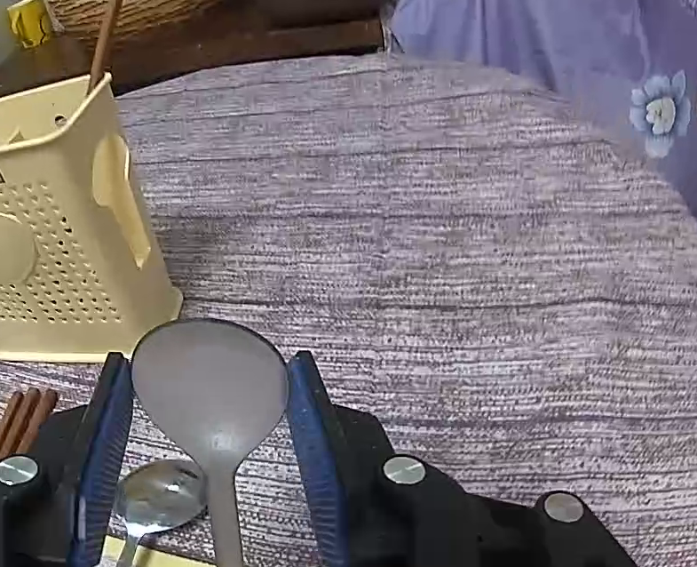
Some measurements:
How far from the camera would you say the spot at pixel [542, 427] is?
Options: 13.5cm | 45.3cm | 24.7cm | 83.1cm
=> 24.7cm
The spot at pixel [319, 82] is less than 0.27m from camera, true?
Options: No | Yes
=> No
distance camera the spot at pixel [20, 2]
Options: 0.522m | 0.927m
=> 0.927m
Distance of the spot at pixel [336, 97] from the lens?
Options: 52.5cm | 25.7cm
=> 52.5cm
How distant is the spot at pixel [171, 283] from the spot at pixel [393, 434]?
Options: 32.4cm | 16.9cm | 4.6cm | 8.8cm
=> 16.9cm
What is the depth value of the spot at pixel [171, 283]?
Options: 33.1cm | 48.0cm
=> 33.1cm
